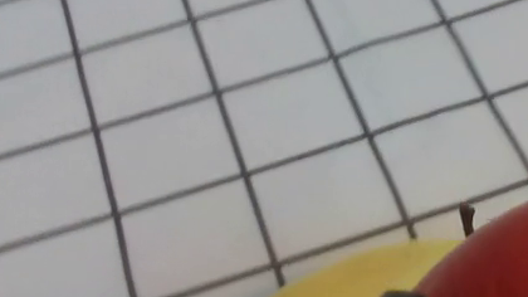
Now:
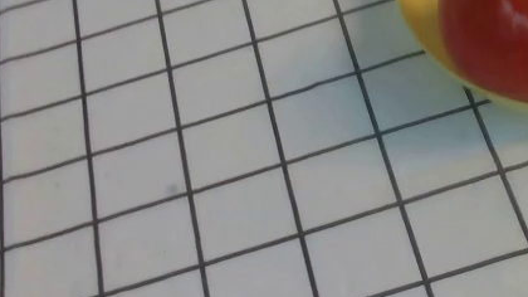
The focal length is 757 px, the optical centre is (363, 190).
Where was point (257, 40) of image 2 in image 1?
out of view
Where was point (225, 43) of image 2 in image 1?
out of view
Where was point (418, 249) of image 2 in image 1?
out of view
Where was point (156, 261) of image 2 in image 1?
out of view
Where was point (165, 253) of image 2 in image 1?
out of view
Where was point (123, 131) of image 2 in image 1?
out of view
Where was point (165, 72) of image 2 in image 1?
out of view
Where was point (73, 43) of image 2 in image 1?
out of view
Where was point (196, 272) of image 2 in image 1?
out of view
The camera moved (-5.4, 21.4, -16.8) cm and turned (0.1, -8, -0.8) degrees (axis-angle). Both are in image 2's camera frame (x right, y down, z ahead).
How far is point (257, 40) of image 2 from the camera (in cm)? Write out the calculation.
In image 1: out of view, so can't triangulate
Depth: about 40.2 cm
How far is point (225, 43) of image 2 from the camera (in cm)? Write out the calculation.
In image 1: out of view, so can't triangulate
Depth: about 40.6 cm
